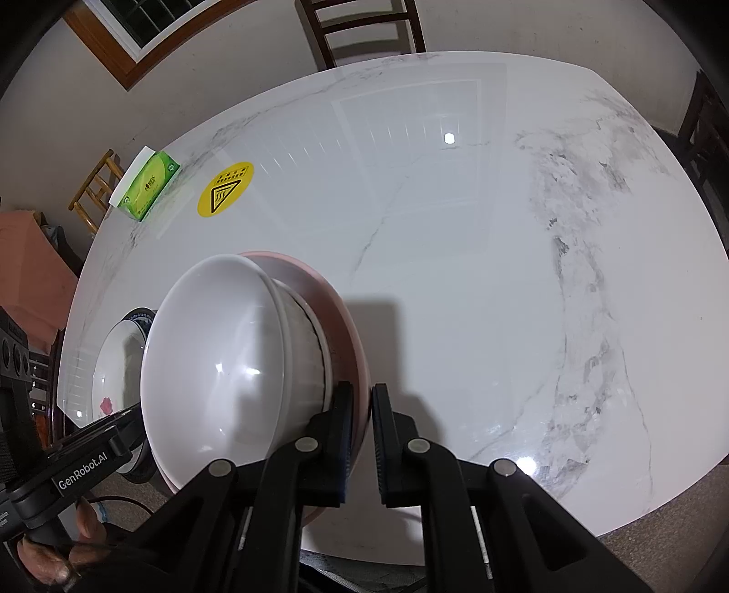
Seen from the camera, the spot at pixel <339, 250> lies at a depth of 229 mm.
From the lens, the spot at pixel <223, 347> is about 152 mm away.
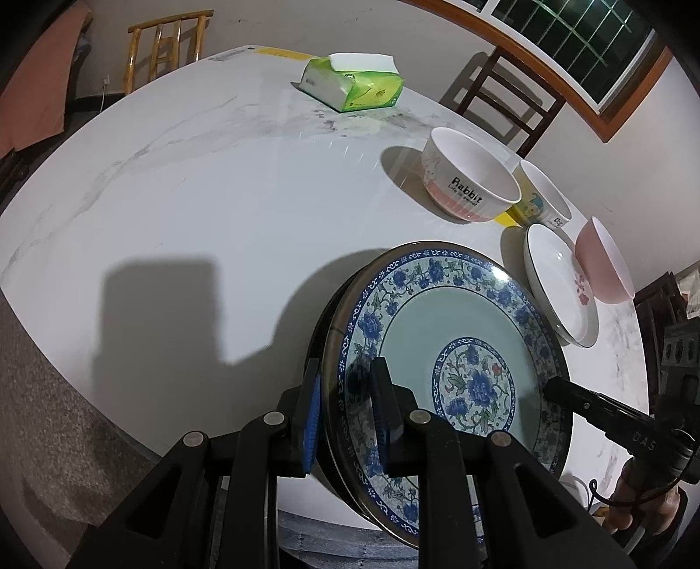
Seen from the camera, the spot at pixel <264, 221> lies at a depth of 193 mm.
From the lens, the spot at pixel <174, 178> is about 186 mm away.
